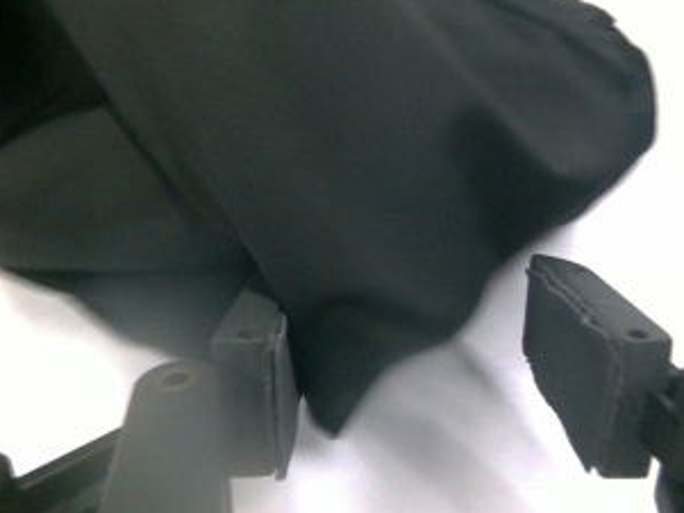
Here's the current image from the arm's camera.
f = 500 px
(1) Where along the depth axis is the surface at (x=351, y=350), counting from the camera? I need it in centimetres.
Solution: 8.7 centimetres
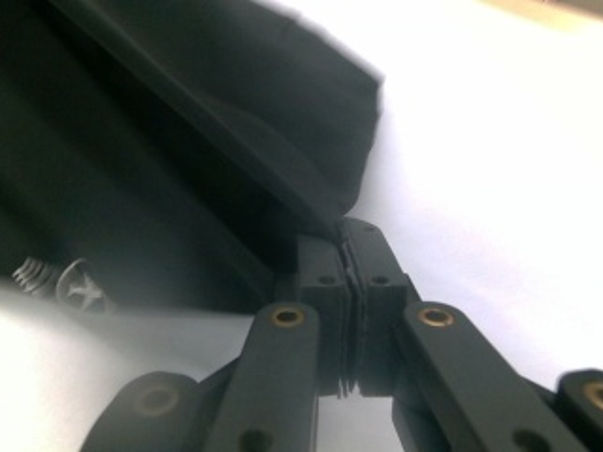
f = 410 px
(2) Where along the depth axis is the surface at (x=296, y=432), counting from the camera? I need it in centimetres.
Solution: 4.8 centimetres
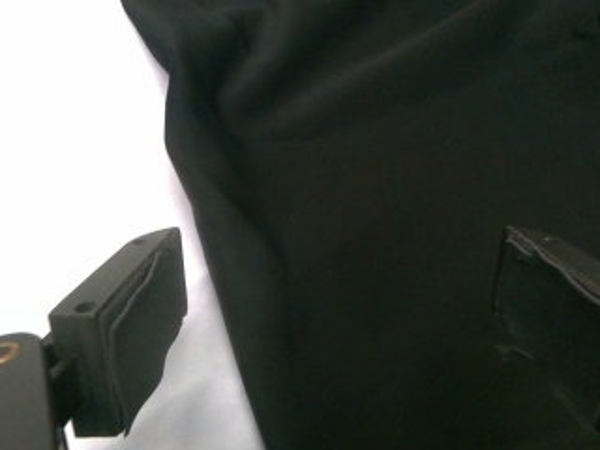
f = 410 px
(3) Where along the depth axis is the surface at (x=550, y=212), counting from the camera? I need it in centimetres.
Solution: 14.9 centimetres
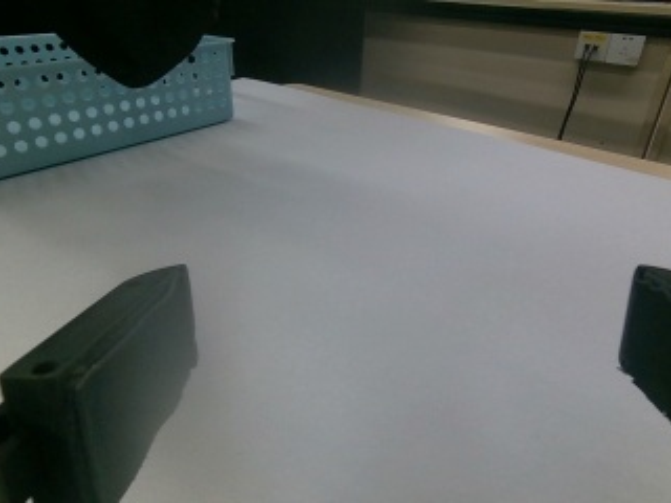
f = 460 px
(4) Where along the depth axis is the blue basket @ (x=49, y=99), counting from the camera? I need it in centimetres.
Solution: 38.1 centimetres
